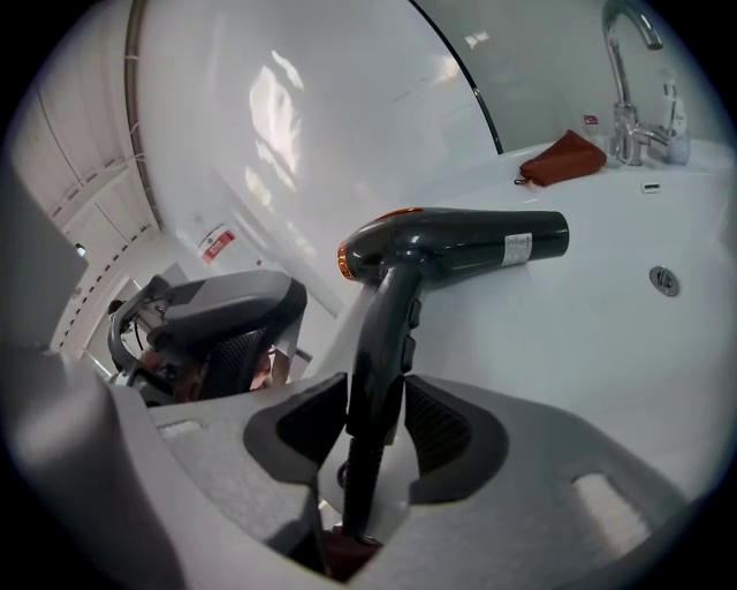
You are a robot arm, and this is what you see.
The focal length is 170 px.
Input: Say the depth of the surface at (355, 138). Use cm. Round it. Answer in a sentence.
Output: It's about 36 centimetres away.
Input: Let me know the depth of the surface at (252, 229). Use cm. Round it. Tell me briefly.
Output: 88 centimetres, roughly.
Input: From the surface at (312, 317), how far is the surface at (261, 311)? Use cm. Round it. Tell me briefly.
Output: Just about 107 centimetres.
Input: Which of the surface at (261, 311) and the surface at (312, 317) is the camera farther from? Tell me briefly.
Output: The surface at (312, 317).
